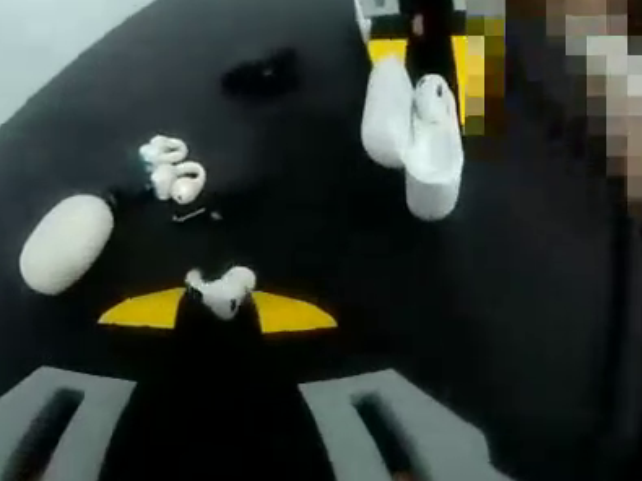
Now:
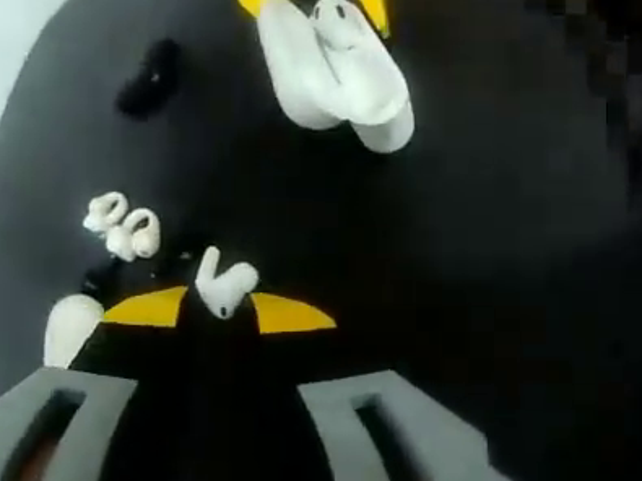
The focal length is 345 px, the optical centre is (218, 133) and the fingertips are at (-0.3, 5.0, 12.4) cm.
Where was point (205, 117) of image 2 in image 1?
[291, 122]
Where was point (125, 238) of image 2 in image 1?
[170, 177]
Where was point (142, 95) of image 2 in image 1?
[244, 79]
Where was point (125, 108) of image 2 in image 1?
[225, 81]
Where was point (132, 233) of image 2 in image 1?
[178, 177]
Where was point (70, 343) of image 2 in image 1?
[61, 245]
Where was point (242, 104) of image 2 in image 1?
[328, 126]
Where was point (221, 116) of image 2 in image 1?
[305, 127]
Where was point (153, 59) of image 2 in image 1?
[273, 58]
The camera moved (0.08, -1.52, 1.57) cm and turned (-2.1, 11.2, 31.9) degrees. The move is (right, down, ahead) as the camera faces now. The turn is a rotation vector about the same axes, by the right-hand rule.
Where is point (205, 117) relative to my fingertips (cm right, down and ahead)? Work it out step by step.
In image 1: (291, 122)
Lens distortion: small
Corrected for the turn = (291, 122) rotated by (2.1, -11.2, -31.9) degrees = (206, 92)
Disparity in y = 92 - 117 = -25 px
Pixels from centre = 92 - 133 = -41 px
Depth = (focal length · move down - pixels from centre · move ahead) / disparity = (345 · (-1.52) - (-41) · 1.57) / (-25) = (-524.4 - (-64.37)) / (-25) = -460.03 / (-25) = 18.4 cm
Right of the camera = (x - centre x) · depth / focal length = (205 - 218) · 18.4 / 345 = -0.7 cm
Down from the camera = (y - centre y) · depth / focal length = (117 - 133) · 18.4 / 345 = -0.9 cm
Offset = (right, down, depth) - fingertips = (-0.7, -0.9, 18.4) - (-0.3, 5.0, 12.4) = (-0.4, -5.9, 6.0) cm
Between the fingers? no
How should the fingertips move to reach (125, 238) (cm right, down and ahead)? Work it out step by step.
In image 1: (170, 177)
Lens distortion: too large to triangulate
Depth by eye ≈ 15.9 cm
Right of the camera ≈ -4.5 cm
Down from the camera ≈ 5.1 cm
Offset = (right, down, depth) - fingertips = (-4.5, 5.1, 15.9) - (-0.3, 5.0, 12.4) = (-4.2, 0.1, 3.5) cm
Between the fingers? no
